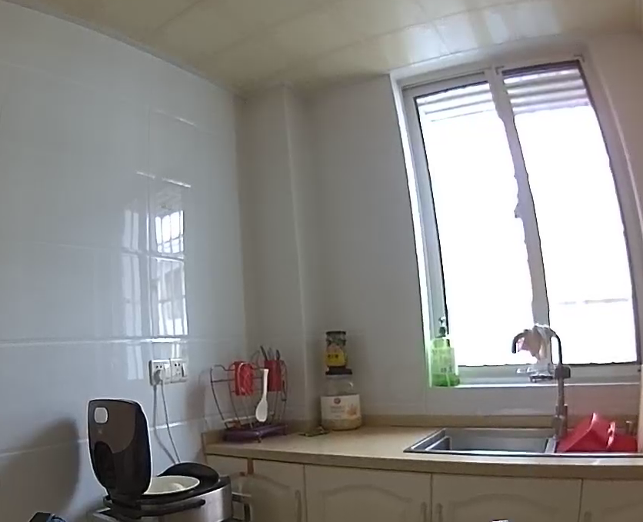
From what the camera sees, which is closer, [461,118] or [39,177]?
[39,177]

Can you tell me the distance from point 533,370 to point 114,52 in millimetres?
2048

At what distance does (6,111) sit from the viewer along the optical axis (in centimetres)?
133.0

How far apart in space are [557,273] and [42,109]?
198.4 centimetres

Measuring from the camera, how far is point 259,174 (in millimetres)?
2322

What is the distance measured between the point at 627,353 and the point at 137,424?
1765 millimetres

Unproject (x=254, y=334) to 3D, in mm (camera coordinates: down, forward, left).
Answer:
(316, 2139, 286)

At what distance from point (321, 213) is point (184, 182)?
65.3 centimetres

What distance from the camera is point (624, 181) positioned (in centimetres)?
179.5

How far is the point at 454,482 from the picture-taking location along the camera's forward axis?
1.30m

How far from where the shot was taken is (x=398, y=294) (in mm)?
2092

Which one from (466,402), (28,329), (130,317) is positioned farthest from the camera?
(466,402)

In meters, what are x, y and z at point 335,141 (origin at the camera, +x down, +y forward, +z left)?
(-0.586, 2.396, -0.076)

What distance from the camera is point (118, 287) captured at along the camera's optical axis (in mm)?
1567

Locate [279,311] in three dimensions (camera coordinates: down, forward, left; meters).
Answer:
(0.215, 2.120, 0.177)

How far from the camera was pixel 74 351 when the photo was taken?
1.36 m

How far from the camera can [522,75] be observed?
2140 millimetres

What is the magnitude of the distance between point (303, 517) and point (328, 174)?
1.53 meters

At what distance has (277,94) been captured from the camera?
2.40 metres

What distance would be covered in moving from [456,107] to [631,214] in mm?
936

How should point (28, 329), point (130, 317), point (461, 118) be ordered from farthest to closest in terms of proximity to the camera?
1. point (461, 118)
2. point (130, 317)
3. point (28, 329)

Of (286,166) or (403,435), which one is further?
(286,166)
